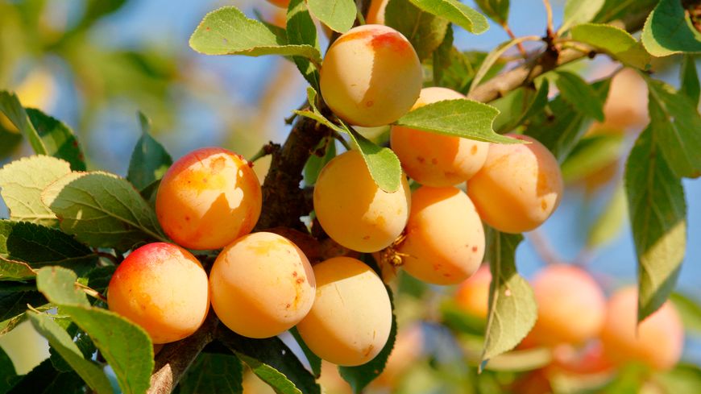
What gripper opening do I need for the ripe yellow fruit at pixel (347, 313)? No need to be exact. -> 3 cm
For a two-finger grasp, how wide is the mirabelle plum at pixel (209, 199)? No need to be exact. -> 3 cm
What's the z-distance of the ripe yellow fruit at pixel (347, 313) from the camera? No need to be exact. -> 30 cm
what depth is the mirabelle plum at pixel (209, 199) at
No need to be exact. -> 29 cm
